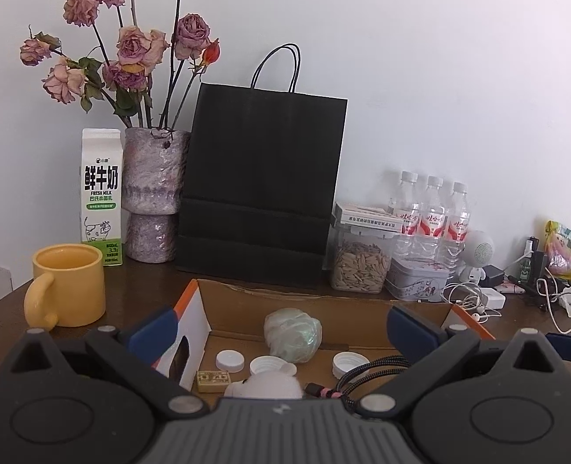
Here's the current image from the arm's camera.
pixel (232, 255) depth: 56 centimeters
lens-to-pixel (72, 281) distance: 31 centimeters
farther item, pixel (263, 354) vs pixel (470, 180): Pixel (470, 180)
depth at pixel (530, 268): 66 centimeters
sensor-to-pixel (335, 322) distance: 38 centimeters
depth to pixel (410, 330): 11 centimeters
